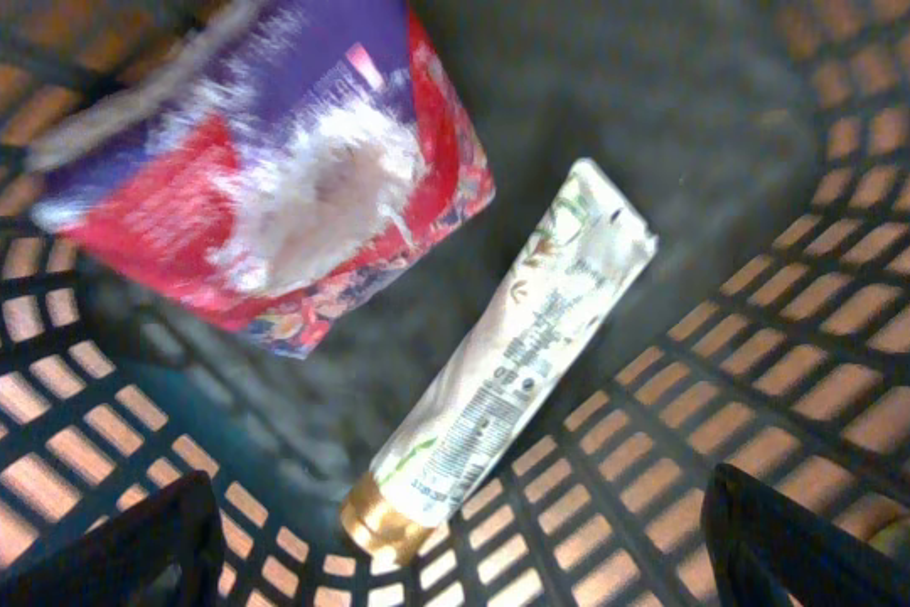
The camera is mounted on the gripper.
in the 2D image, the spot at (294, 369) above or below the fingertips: above
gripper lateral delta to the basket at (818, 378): right 135 millimeters
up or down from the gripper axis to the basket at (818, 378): down
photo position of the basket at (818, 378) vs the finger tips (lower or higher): higher
